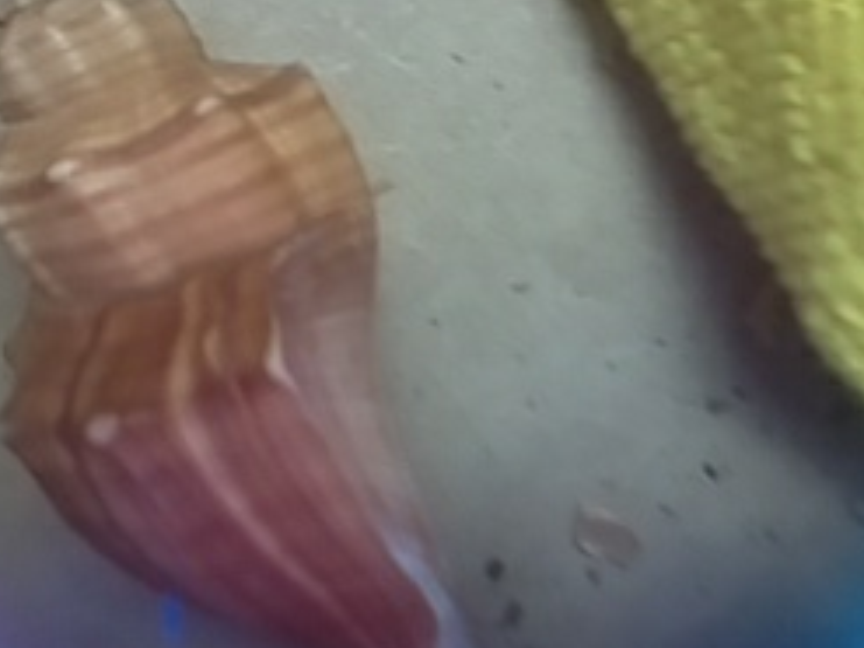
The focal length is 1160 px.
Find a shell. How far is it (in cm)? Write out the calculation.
Position in the image: (176, 197)
Endpoints: (49, 493), (375, 396)
Span in pixels = sqrt((375 - 49)^2 + (493 - 396)^2) = 340 px
Real span: about 2.1 cm
Depth = focal length * real span / span in pixels = 1160 * 2.1 / 340 = 7.2 cm
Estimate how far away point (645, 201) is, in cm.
9.5
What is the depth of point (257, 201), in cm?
7.1
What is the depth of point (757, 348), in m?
0.09
